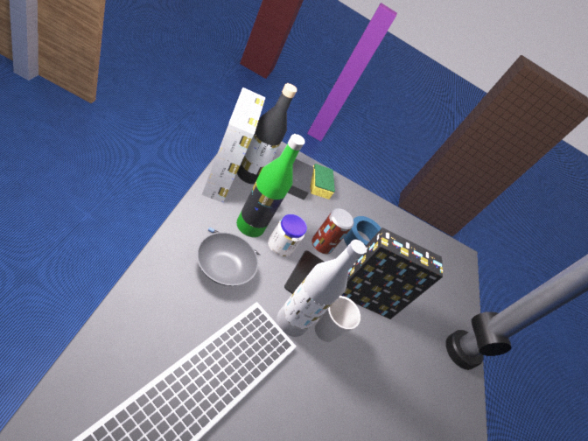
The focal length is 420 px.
<question>Say the depth of the spot at pixel 426,388. Reply in plain English.</question>
<answer>The spot at pixel 426,388 sits about 999 millimetres away.</answer>
<question>How far does the bottle at 318,291 lie from the point of view of this shot? Reply in plain English.</question>
<answer>It's 815 millimetres away.</answer>
<question>Find the depth of the sponge at 322,182. Reply in plain English.</question>
<answer>Looks like 1259 millimetres.</answer>
<question>Determine the distance from the spot at pixel 368,264 to the sponge at 322,182. Reply in plain English.</question>
<answer>About 377 millimetres, straight-line.</answer>
